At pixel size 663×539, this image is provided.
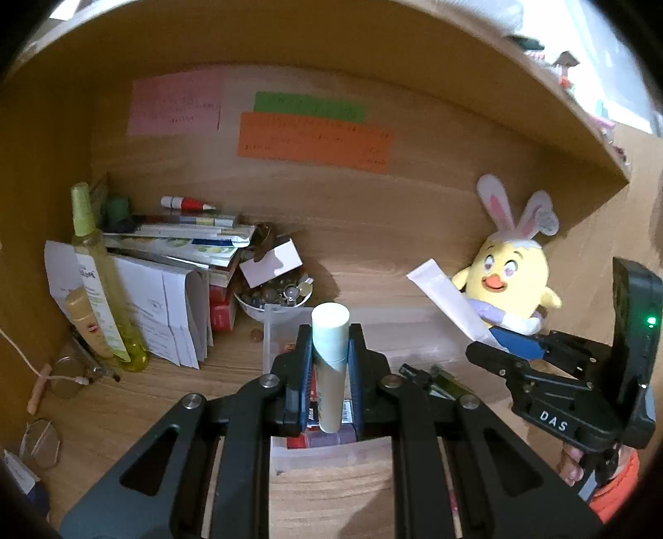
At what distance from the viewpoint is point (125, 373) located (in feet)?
0.70

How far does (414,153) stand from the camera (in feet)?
1.09

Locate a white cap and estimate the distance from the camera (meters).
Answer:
(330, 353), 0.109 meters

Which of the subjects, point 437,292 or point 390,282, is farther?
point 390,282

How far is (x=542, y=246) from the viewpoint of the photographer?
0.36m

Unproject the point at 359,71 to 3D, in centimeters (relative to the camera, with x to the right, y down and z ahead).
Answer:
(3.3, -23.8, 24.0)

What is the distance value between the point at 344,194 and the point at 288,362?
0.30 meters

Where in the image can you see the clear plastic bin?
(414,332)

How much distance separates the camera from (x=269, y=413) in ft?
0.22

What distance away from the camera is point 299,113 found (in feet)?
0.93

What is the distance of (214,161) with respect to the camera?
0.29m

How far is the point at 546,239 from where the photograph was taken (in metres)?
0.35

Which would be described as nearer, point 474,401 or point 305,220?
point 474,401

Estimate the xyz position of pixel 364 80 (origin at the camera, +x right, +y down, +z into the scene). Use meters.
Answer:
(0.044, -0.247, 0.267)

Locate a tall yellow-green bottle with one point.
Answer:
(100, 282)

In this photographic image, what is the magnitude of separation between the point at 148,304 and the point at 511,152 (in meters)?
0.58

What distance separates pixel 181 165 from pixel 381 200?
0.964 ft

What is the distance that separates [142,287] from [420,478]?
0.26m

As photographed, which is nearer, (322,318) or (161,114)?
(322,318)

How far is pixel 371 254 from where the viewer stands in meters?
0.41
